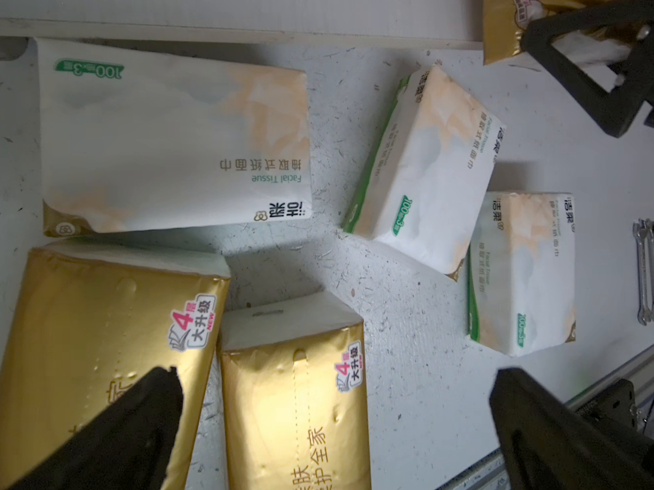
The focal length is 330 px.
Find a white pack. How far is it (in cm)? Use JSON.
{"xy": [176, 139], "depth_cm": 17.1}
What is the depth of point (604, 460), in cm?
6.1
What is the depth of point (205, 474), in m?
0.23
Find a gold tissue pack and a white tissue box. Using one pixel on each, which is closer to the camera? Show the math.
Gold tissue pack: at (291, 345), depth ≈ 18.2 cm
White tissue box: at (522, 254), depth ≈ 28.3 cm
Comparison: 18.2 < 28.3
Closer to the camera: gold tissue pack
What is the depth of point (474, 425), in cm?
33.0
